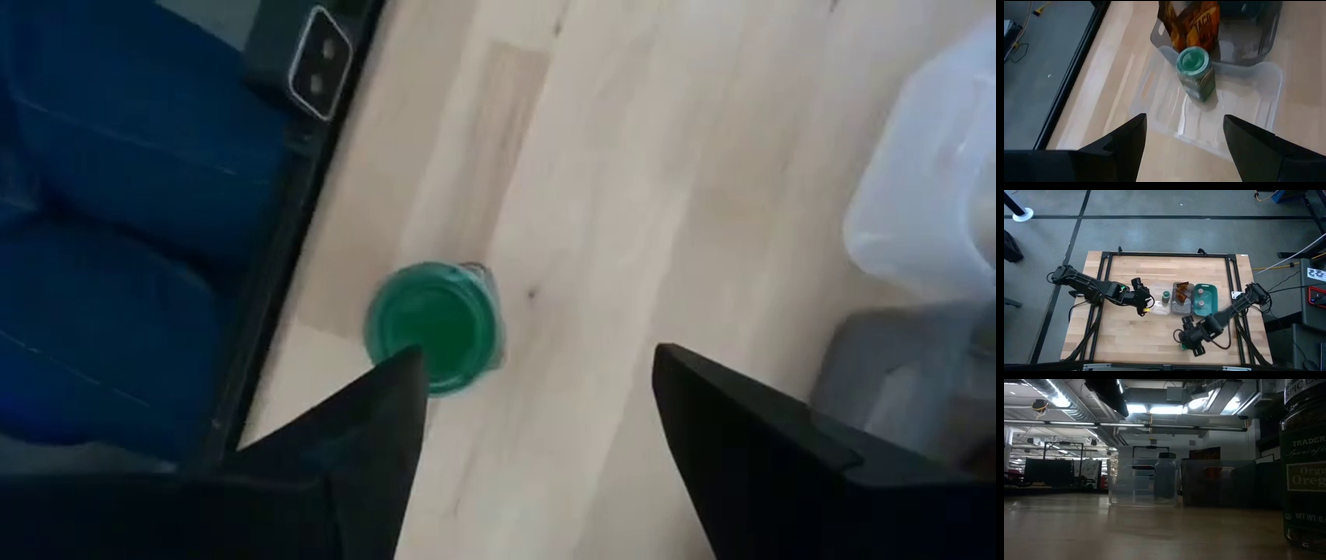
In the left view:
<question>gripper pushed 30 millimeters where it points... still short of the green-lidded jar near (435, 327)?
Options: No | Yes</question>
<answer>Yes</answer>
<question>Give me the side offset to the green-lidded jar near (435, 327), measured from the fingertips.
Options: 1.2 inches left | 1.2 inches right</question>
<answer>1.2 inches left</answer>
